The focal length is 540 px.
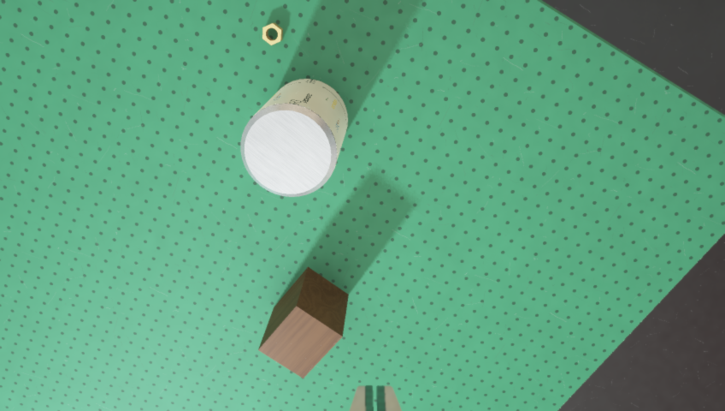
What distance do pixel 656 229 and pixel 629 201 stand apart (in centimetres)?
4.2

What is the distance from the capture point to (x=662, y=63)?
1237 mm

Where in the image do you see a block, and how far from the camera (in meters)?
[305,323], 0.510 meters

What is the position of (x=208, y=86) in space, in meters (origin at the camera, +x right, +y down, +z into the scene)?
(-0.144, -0.111, 0.500)

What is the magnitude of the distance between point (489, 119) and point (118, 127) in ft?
1.164

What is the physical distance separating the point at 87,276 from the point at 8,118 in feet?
0.593

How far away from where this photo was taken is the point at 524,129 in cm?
50.0

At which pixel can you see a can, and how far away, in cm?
(295,138), 40.1 cm

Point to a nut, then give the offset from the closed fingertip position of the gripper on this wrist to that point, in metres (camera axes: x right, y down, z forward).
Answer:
(268, 38), offset (-0.087, -0.197, 0.329)

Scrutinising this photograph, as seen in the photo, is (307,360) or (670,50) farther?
(670,50)

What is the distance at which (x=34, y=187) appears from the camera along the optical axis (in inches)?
21.74

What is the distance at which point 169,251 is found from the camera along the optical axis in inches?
22.55

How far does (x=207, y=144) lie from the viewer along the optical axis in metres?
0.523

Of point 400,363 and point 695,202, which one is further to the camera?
point 400,363

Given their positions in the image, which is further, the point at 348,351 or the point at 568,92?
the point at 348,351

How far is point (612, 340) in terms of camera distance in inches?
23.05

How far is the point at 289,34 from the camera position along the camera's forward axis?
478mm

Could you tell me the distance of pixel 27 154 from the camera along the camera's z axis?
1.764ft

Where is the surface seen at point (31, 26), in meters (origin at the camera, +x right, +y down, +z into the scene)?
(-0.301, -0.162, 0.488)

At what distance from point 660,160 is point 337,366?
15.76 inches
